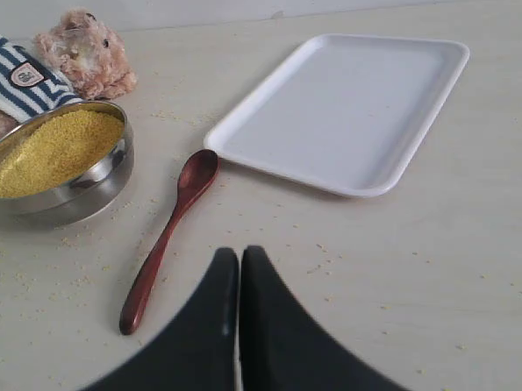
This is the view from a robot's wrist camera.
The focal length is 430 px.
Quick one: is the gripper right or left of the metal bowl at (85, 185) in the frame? right
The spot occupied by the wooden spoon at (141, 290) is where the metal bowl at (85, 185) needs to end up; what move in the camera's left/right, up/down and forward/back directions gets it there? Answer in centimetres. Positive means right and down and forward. (5.5, 7.4, -3.8)
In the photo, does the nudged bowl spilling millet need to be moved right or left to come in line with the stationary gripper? right
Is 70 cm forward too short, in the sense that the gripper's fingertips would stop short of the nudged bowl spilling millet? No
